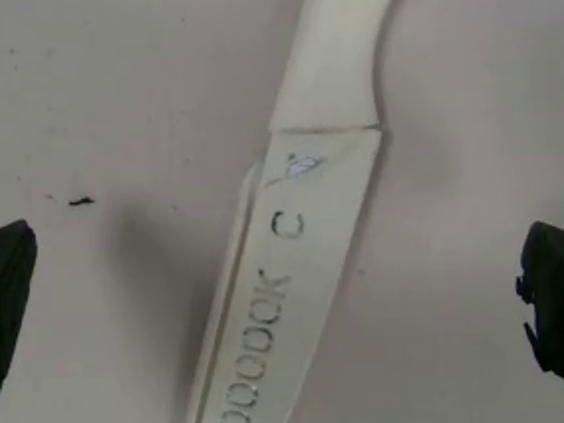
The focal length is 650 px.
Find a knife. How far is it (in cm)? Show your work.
Pixel: (302, 195)
Endpoints: (238, 208), (351, 240)
Span in pixels = √((351 − 238)² + (240 − 208)²) = 117 px
Real span ≈ 2.4 cm
Distance from the camera = focal length × real span / span in pixels = 650 × 2.4 / 117 = 13.3 cm
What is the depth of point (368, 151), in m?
0.13
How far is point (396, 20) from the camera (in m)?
0.12
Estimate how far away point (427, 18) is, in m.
0.12
